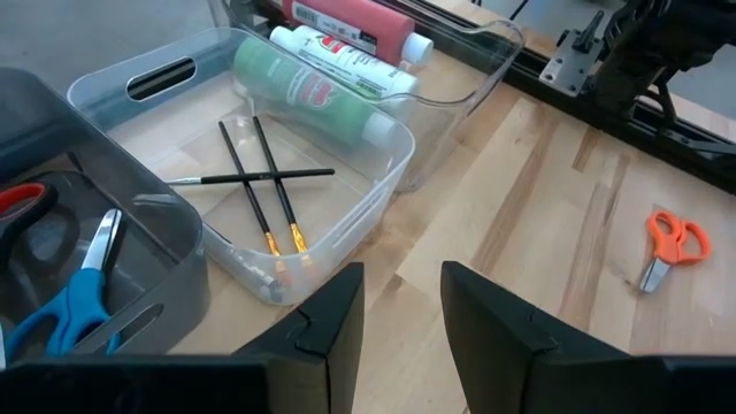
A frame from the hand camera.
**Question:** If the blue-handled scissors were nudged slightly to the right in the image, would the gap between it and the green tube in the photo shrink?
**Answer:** yes

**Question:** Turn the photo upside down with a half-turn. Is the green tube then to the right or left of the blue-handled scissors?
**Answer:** left

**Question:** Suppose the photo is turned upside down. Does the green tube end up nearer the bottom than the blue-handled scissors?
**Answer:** yes

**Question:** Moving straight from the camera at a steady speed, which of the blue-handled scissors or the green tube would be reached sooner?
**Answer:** the blue-handled scissors

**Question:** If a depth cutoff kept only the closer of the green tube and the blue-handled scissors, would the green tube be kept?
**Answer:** no

